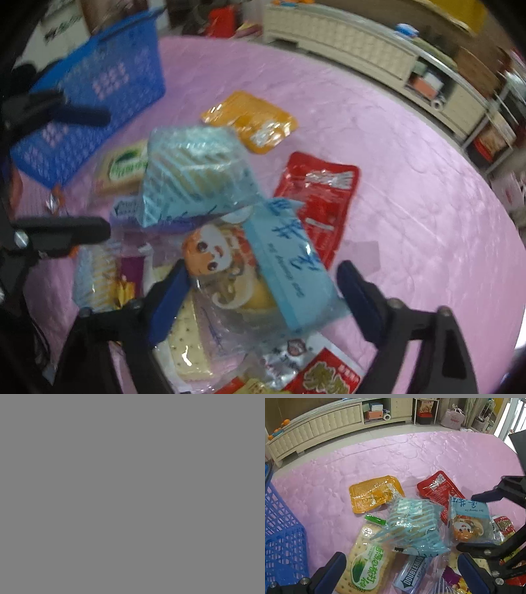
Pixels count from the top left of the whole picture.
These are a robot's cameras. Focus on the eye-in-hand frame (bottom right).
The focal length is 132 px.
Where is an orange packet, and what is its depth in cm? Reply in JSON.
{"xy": [375, 493], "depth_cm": 21.4}
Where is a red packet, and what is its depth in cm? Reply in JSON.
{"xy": [437, 490], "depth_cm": 21.8}
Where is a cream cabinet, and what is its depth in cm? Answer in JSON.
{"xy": [323, 425], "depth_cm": 92.7}
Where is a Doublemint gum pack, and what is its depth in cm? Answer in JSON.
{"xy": [412, 576], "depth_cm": 13.9}
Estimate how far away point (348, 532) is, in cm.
18.2
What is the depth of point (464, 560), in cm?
9.7
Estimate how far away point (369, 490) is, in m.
0.22
